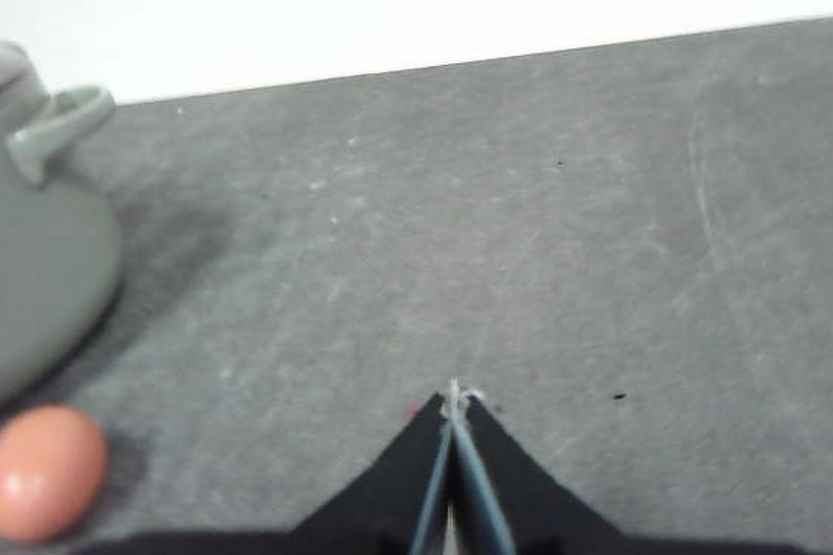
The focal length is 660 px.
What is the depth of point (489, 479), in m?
0.093
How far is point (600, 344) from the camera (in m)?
0.314
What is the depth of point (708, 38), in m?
0.675
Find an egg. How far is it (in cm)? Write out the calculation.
Pixel: (43, 473)
Edges: (43, 407), (43, 541)
Apparent size = 541 - 407 = 134 px
True size ≈ 5.4 cm
Depth = focal length * true size / apparent size = 660 * 5.4 / 134 = 26.6 cm
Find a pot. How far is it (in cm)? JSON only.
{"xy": [28, 267], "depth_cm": 30.8}
